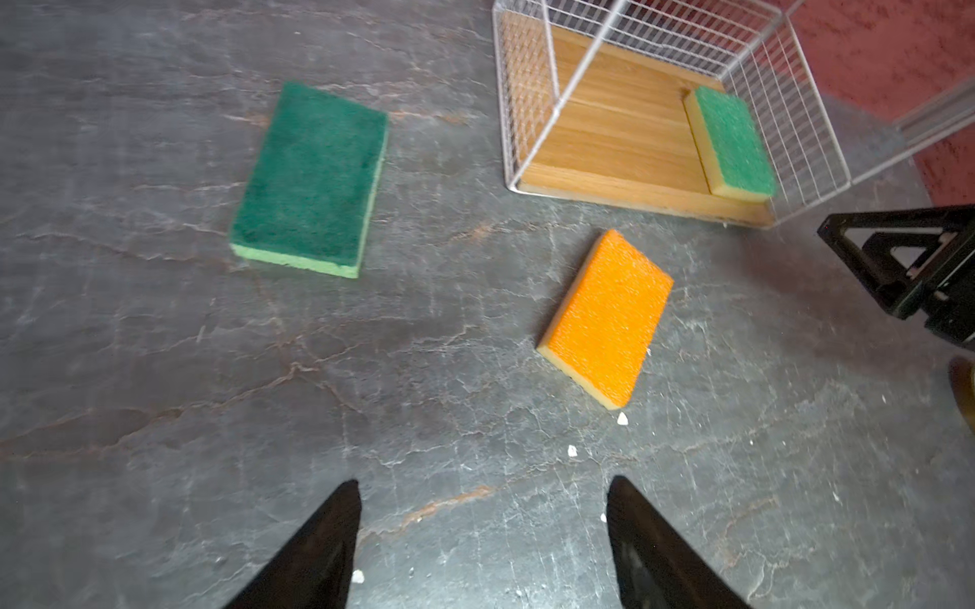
Split the photo with one vertical cut so the dark green sponge at (312, 179) and the orange sponge at (606, 316) land in different parts: is the dark green sponge at (312, 179) in the left or right part?
[a] left [b] right
a
Should a stitched panorama frame go on the right or left edge to reveal more space on the side of the gripper opposite the orange sponge at (606, 316)?
[a] left [b] right
a
When handing tools across in bottom-to-top image order, which of the dark green sponge at (312, 179) or the orange sponge at (606, 316) passes over first?
[a] the dark green sponge [b] the orange sponge
b
Quick one, camera's view: which side of the dark green sponge at (312, 179) is closer to the gripper, right or left?
[a] left [b] right
b
